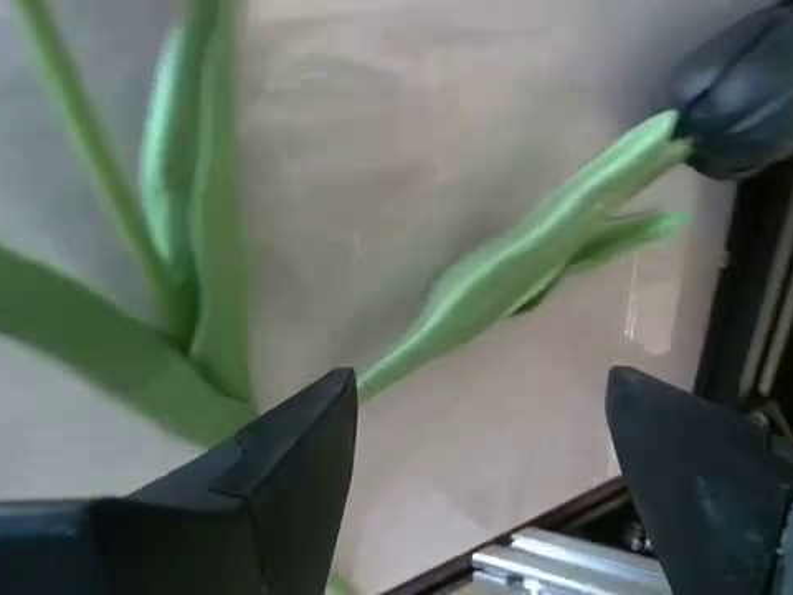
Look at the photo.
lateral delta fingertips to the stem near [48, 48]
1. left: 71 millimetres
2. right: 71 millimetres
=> 1. left: 71 millimetres
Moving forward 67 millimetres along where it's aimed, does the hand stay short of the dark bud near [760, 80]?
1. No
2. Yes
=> 1. No
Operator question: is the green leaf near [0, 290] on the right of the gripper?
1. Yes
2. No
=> 2. No
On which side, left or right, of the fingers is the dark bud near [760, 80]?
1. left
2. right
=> 2. right
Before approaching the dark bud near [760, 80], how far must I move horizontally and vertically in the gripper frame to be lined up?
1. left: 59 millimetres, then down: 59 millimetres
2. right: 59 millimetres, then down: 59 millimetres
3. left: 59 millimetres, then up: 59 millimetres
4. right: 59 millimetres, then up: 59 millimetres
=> 4. right: 59 millimetres, then up: 59 millimetres
